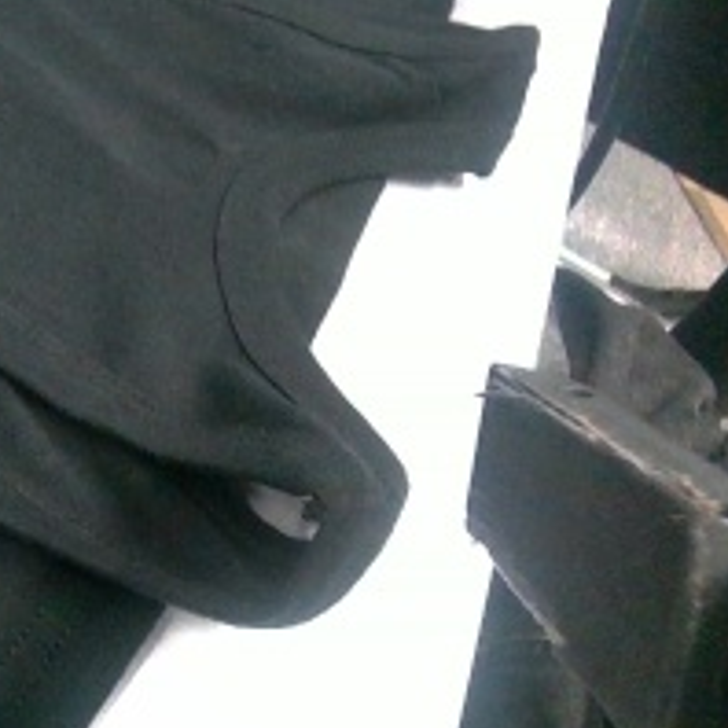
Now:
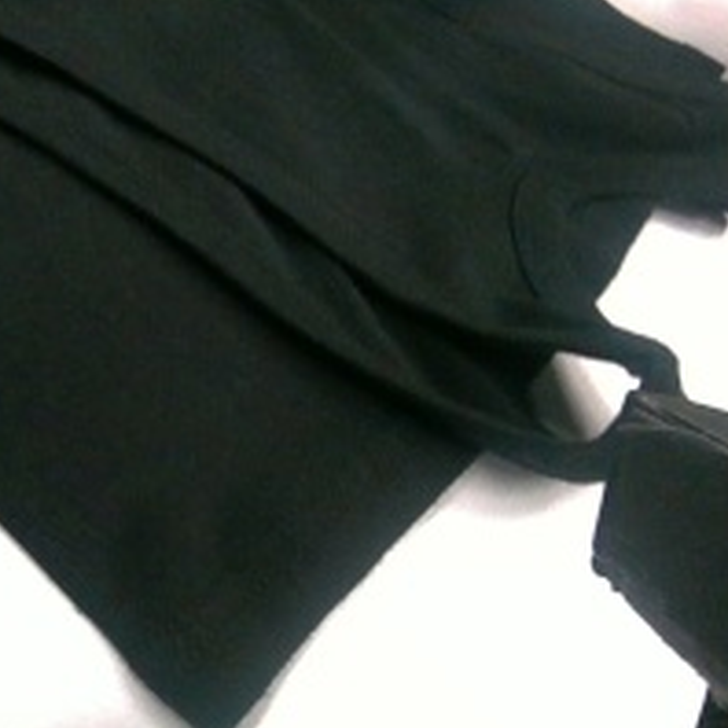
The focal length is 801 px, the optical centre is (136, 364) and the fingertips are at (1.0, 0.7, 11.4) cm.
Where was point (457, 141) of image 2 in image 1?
[156, 149]
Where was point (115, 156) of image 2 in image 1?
out of view
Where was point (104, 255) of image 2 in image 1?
out of view
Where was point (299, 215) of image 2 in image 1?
out of view
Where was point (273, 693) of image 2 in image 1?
out of view
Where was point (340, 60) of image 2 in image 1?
[4, 66]
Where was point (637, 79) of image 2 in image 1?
[362, 37]
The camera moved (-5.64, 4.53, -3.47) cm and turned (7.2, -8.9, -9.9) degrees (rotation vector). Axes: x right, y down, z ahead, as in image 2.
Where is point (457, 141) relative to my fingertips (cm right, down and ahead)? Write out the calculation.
Match in image 1: (156, 149)
Lens distortion: small
With the camera's turn undone = (156, 149) rotated by (-7.2, 8.9, 9.9) degrees = (308, 268)
Shift in x = 308 - 457 = -149 px
Pixels from centre = 308 - 136 = 172 px
Depth = (focal length * move right - pixels from centre * move ahead) / shift = (801 * (-5.64) - 172 * (-3.47)) / (-149) = (-4517.64 - (-596.84)) / (-149) = -3920.8 / (-149) = 26.3 cm
Right of the camera = (x - centre x) * depth / focal length = (457 - 136) * 26.3 / 801 = 10.5 cm
Down from the camera = (y - centre y) * depth / focal length = (141 - 364) * 26.3 / 801 = -7.3 cm
From the fingertips = (right, down, depth) - fingertips = (10.5, -7.3, 26.3) - (1.0, 0.7, 11.4) = (9.5, -8.0, 14.9) cm
Between the fingers? no
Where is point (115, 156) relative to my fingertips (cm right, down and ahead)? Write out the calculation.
Match in image 1: out of view, so can't triangulate
Depth ≈ 20.8 cm
Right of the camera = (x - centre x) * depth / focal length = (115 - 136) * 20.8 / 801 = -0.5 cm
Down from the camera = (y - centre y) * depth / focal length = (156 - 364) * 20.8 / 801 = -5.4 cm
From the fingertips = (right, down, depth) - fingertips = (-0.5, -5.4, 20.8) - (1.0, 0.7, 11.4) = (-1.5, -6.1, 9.4) cm
Between the fingers? no
